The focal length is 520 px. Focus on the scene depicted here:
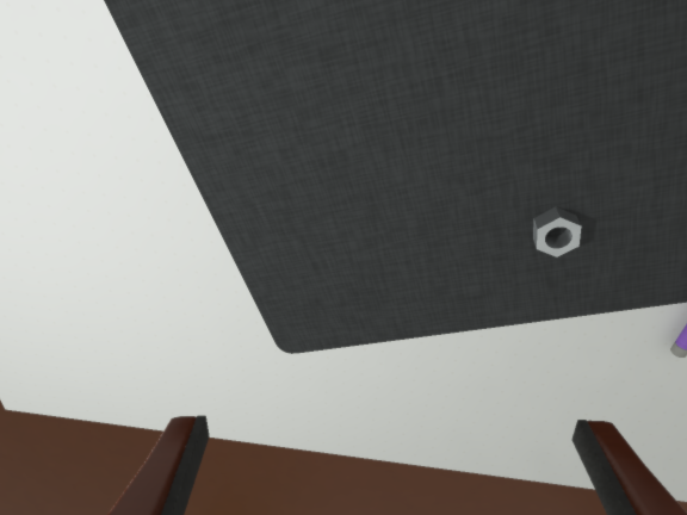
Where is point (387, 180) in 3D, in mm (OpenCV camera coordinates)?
(35, -61, 409)

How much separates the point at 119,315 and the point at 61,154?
17.7 cm

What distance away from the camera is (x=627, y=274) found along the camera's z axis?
1.413ft

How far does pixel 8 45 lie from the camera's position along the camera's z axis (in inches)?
15.21

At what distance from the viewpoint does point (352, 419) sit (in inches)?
23.07

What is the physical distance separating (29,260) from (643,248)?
55.6cm

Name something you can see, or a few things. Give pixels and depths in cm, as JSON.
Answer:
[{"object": "nut", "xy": [558, 241], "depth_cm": 41.2}]

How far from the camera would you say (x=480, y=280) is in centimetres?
45.3

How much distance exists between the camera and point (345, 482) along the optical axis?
6.301ft

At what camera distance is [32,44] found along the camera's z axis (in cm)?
38.3

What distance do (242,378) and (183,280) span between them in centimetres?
13.9

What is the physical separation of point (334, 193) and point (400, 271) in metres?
0.094

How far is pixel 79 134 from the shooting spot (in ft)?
1.380

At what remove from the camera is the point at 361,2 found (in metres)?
0.338

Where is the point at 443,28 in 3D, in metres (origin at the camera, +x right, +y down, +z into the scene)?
(0.066, -0.151, 0.341)
